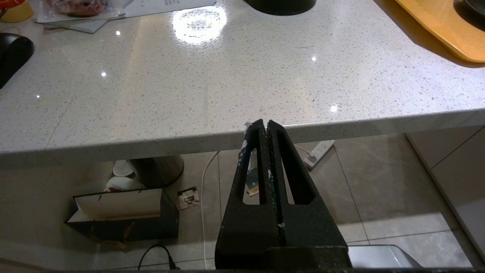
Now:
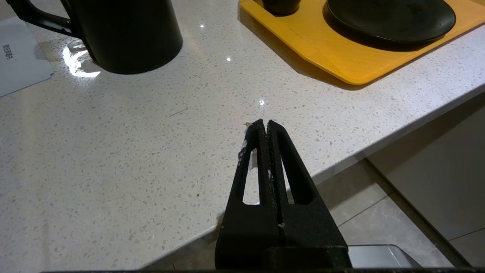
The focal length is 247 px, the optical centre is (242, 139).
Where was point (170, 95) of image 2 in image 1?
[300, 34]
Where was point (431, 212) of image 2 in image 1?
out of view
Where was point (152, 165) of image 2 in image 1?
[281, 74]
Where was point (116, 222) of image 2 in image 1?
[252, 99]
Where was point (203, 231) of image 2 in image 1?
[313, 122]
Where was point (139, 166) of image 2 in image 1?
[271, 72]
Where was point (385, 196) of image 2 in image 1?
[447, 230]
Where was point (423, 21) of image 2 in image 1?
out of view
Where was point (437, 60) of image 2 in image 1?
out of view
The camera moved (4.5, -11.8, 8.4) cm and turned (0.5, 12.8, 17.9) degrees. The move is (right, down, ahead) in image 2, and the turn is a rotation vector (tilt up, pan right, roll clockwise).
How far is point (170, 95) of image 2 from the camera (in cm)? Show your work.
In image 1: (300, 34)
Lens distortion: small
Corrected for the turn = (300, 34) rotated by (-0.5, -12.8, -17.9) degrees = (211, 34)
Disparity in y = 34 − 95 = -61 px
Pixels from centre = 34 − 139 = -105 px
Depth = (focal length × move down − pixels from centre × move ahead) / disparity = (247 × (-11.8) − (-105) × 8.4) / (-61) = (-2914.6 − (-882)) / (-61) = -2032.6 / (-61) = 33.3 cm
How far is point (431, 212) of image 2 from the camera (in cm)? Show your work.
In image 1: out of view, so can't triangulate
Depth by eye ≈ 92.1 cm
